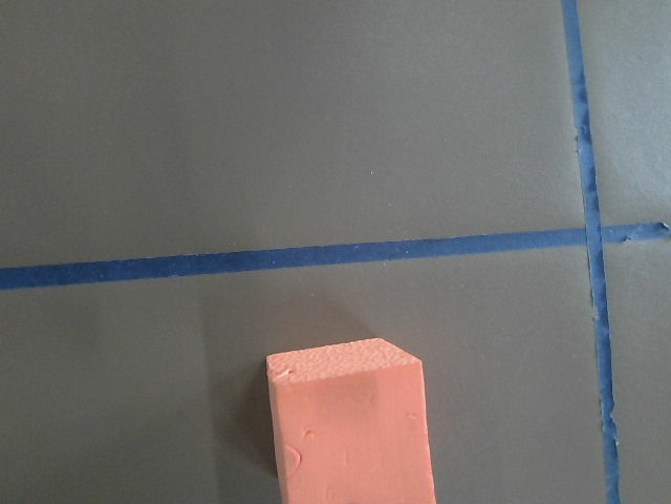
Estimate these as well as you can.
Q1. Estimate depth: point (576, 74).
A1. 27 centimetres

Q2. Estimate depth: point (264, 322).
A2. 24 centimetres

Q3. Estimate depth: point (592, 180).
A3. 28 centimetres

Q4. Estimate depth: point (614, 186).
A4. 28 centimetres

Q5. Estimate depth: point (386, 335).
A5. 25 centimetres

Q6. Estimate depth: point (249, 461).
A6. 24 centimetres

